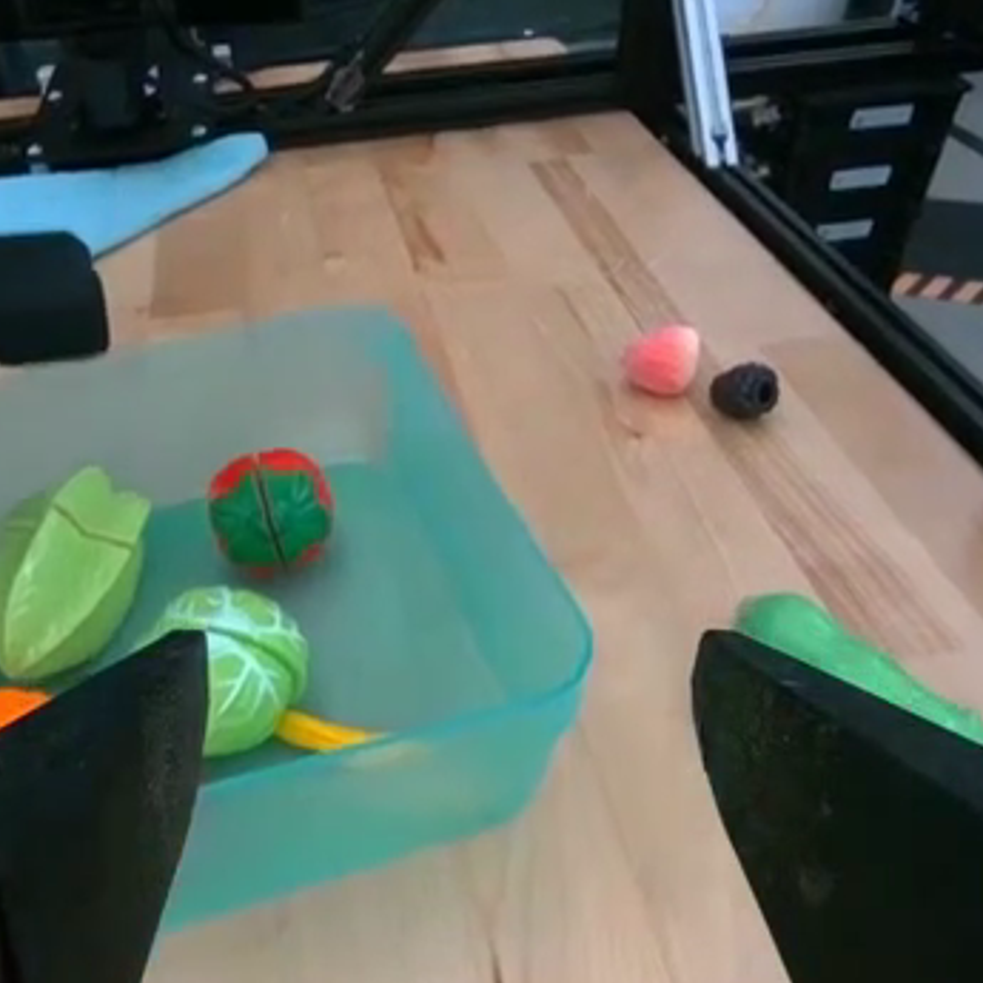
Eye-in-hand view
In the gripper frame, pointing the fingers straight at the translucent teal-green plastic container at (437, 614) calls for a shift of 1.1 cm right and 8.1 cm down.
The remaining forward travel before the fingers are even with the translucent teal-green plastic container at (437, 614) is 18.7 cm.
